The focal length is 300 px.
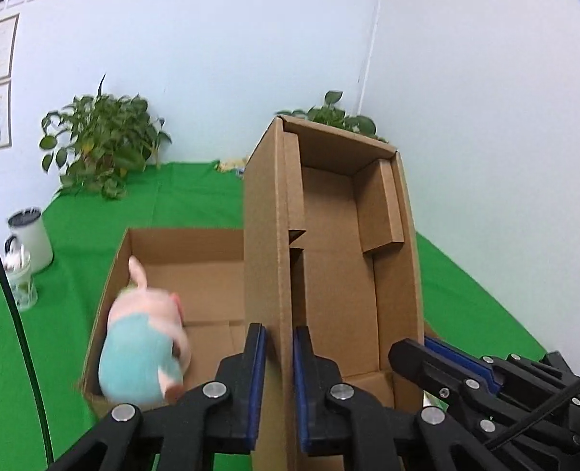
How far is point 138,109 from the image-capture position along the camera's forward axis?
955mm

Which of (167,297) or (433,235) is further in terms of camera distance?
(433,235)

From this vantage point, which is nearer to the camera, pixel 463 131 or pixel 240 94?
pixel 463 131

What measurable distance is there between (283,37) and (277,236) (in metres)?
1.281

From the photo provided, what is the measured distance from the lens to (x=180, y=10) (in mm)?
882

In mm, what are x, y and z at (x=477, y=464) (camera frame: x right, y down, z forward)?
(45, 53, 43)

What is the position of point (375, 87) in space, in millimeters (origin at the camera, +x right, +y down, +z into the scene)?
(382, -666, 1172)

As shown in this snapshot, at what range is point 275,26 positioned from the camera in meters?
1.033

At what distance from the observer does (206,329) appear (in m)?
0.405

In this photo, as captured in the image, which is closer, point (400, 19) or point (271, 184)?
point (271, 184)

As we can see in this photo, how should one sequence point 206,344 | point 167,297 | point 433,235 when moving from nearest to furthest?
point 167,297 < point 206,344 < point 433,235

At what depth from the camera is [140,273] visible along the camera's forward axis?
1.096 feet

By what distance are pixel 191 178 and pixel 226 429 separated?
1042 mm

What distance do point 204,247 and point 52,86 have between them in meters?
1.109

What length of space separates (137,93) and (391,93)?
3.408 ft

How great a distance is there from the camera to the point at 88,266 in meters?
0.476

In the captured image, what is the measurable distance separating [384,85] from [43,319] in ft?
4.444

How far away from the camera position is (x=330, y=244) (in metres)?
0.165

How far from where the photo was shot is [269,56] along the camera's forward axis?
1.096 m

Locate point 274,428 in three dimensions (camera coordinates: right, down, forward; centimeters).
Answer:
(-0.6, 7.8, 10.2)

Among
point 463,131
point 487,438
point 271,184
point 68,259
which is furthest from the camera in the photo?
point 463,131

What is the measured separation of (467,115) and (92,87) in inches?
54.30

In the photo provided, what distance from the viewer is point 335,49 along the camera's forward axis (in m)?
1.151
